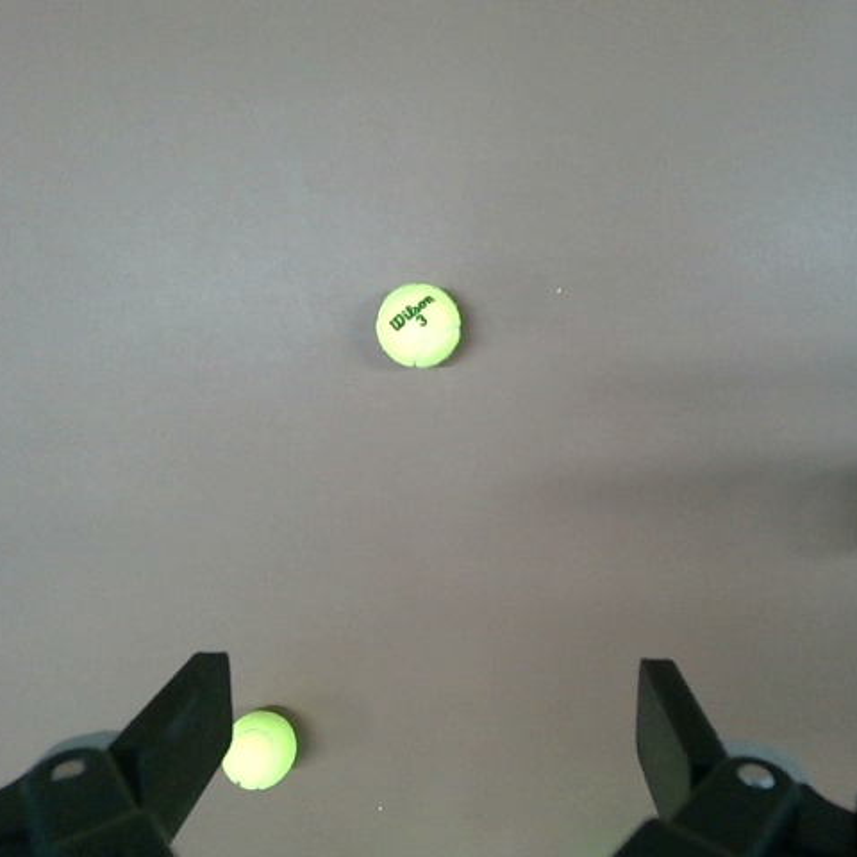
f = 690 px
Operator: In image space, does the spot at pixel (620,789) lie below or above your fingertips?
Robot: In the shot, the spot at pixel (620,789) is below the fingertips.
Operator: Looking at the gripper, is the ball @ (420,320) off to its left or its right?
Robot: Going by the photo, left.
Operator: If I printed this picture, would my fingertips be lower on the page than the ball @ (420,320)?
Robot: Yes.
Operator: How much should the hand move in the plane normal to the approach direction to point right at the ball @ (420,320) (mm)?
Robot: Go 37 mm to the left and 120 mm up.
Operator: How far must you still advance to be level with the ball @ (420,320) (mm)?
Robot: Estimated 396 mm.
